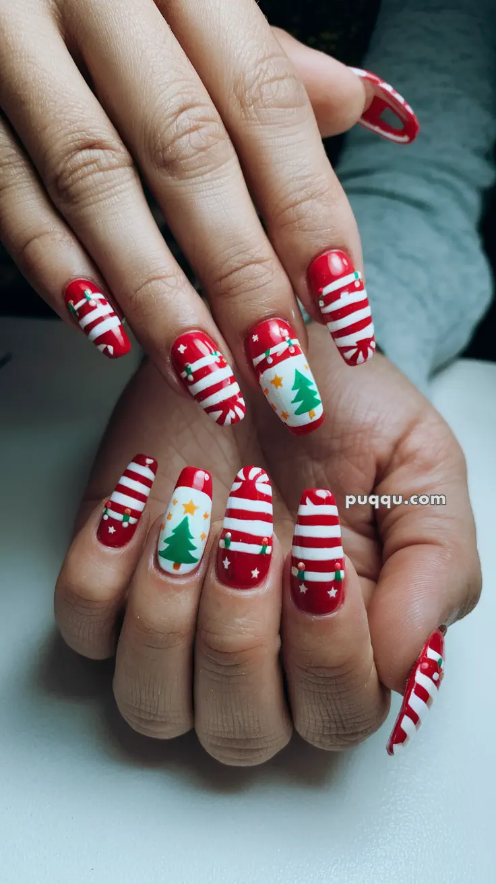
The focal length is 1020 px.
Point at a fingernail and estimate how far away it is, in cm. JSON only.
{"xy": [317, 554], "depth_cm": 17.8}
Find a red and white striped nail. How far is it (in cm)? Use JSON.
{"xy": [246, 531], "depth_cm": 18.0}
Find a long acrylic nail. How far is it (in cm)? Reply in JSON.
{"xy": [419, 692], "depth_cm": 18.1}
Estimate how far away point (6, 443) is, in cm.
25.1
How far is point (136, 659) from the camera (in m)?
0.180
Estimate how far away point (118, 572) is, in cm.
18.9
